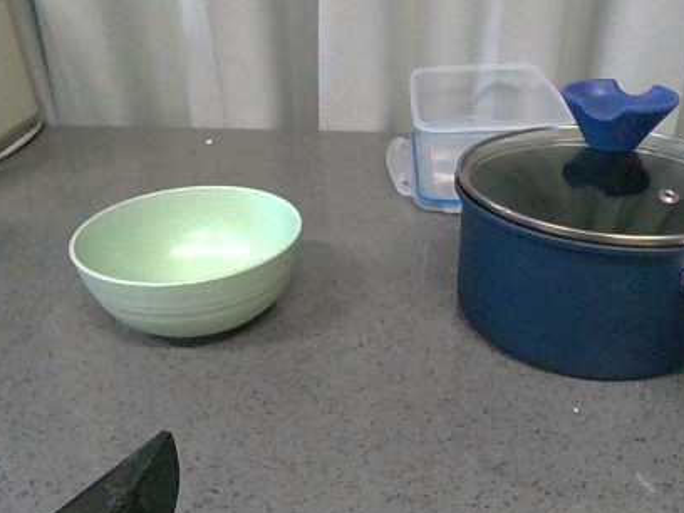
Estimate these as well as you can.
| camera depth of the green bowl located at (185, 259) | 0.455 m |
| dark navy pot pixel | (612, 269) |
